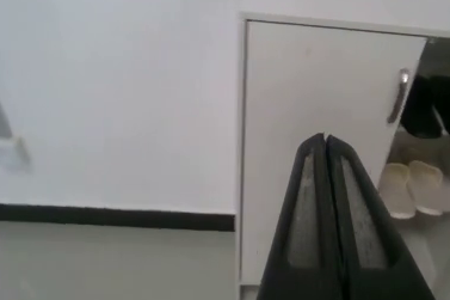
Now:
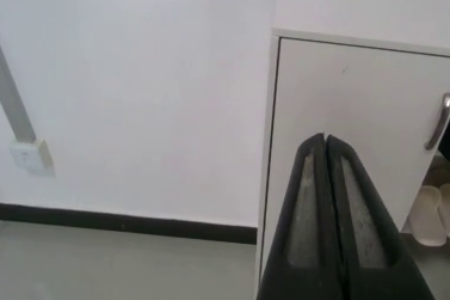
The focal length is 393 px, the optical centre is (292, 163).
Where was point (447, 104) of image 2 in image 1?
[404, 80]
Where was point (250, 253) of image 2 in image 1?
[229, 241]
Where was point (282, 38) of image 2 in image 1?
[249, 21]
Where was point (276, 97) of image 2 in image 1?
[247, 77]
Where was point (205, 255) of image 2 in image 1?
[188, 243]
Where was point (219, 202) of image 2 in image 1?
[198, 191]
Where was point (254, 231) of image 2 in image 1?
[232, 218]
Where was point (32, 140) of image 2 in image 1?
[9, 136]
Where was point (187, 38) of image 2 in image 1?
[160, 29]
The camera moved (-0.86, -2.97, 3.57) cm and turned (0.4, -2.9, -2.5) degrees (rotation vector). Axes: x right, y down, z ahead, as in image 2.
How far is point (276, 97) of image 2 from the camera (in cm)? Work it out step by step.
In image 1: (247, 77)
Lens distortion: small
Without the rotation = (247, 77) rotated by (-0.4, 2.9, 2.5) degrees = (271, 79)
Parallax in y = 79 - 97 = -18 px
Pixels from centre = 79 - 163 = -84 px
Depth = (focal length * move down - pixels from centre * move ahead) / parallax = (393 * (-2.97) - (-84) * 3.57) / (-18) = (-1167.21 - (-299.88)) / (-18) = -867.33 / (-18) = 48.2 cm
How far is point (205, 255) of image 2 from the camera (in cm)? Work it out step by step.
In image 1: (188, 243)
Lens distortion: small
Without the rotation = (188, 243) rotated by (-0.4, 2.9, 2.5) degrees = (205, 241)
Parallax in y = 241 - 255 = -14 px
Pixels from centre = 241 - 163 = 78 px
Depth = (focal length * move down - pixels from centre * move ahead) / parallax = (393 * (-2.97) - 78 * 3.57) / (-14) = (-1167.21 - 278.46) / (-14) = -1445.67 / (-14) = 103.3 cm
